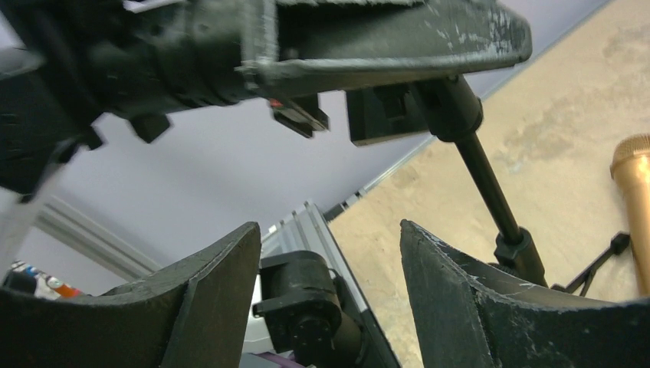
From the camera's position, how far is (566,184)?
0.369 m

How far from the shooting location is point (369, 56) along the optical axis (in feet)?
0.349

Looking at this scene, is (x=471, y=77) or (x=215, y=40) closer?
(x=215, y=40)

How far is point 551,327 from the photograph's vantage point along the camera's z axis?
0.051 m

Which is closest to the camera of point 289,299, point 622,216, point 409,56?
point 409,56

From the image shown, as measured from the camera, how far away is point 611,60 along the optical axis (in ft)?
1.486

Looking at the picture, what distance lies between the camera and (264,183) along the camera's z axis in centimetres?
58.9

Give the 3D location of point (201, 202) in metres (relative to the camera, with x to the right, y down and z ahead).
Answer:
(-0.223, 0.023, 0.573)

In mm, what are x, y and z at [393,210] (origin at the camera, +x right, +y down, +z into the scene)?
(94, 33, 501)

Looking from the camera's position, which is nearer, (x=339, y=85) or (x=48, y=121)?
(x=339, y=85)

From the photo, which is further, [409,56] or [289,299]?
[289,299]

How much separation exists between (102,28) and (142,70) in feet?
0.088

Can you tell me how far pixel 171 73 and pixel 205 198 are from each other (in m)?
0.441

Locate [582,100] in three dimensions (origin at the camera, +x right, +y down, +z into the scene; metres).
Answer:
(0.332, -0.116, 0.436)

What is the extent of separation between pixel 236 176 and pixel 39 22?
1.383 feet

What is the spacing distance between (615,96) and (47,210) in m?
0.780

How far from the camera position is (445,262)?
0.317 feet

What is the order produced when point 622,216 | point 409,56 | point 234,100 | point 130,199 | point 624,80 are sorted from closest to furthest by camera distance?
point 409,56 → point 234,100 → point 622,216 → point 624,80 → point 130,199

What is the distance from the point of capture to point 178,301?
0.079m

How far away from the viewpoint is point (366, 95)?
0.202 m

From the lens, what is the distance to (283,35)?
0.361ft

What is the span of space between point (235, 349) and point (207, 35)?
0.132 meters

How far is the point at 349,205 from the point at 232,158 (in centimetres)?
21.7
